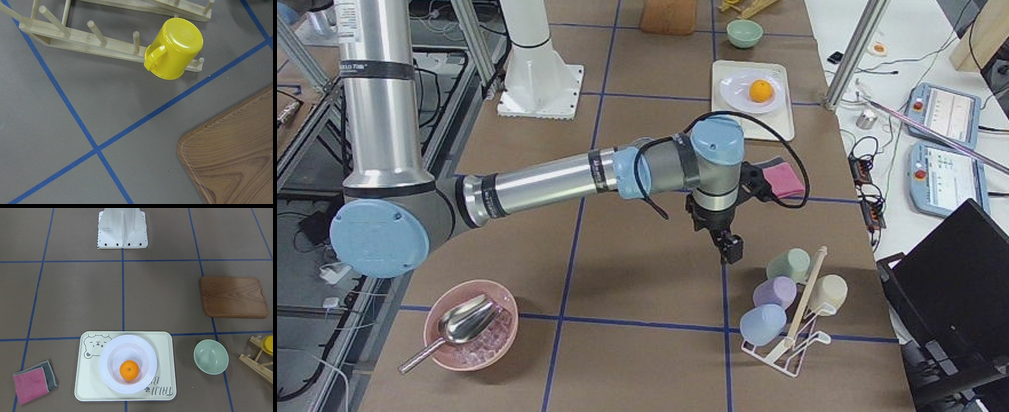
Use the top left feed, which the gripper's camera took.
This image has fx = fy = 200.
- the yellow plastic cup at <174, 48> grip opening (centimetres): 6.3
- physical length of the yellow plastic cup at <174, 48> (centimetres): 9.4
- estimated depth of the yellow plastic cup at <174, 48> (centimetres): 27.4
